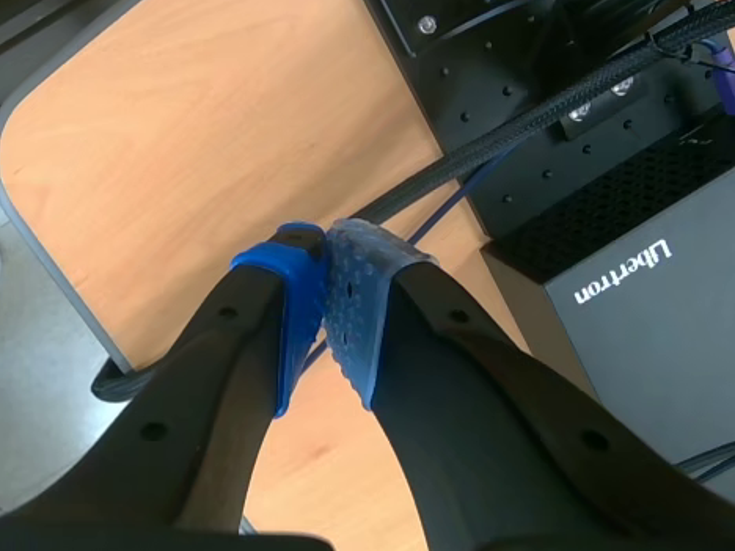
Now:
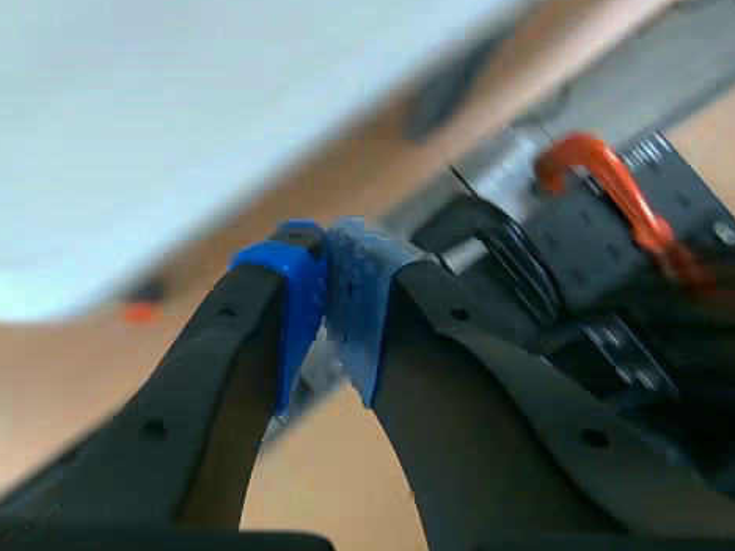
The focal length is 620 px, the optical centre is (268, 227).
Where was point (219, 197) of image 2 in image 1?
out of view
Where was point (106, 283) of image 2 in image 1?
out of view
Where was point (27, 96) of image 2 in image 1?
out of view
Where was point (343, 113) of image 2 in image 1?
out of view
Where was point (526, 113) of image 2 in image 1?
out of view
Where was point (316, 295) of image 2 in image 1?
on the gripper
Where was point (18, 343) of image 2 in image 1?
out of view
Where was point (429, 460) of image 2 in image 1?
on the gripper
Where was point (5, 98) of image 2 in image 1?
out of view
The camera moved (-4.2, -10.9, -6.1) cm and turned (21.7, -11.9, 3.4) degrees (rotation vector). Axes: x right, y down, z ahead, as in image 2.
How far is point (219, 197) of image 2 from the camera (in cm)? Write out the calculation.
In image 1: out of view, so can't triangulate
Estimated depth ≈ 25.1 cm
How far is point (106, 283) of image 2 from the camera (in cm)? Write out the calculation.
In image 1: out of view, so can't triangulate
Estimated depth ≈ 25.2 cm
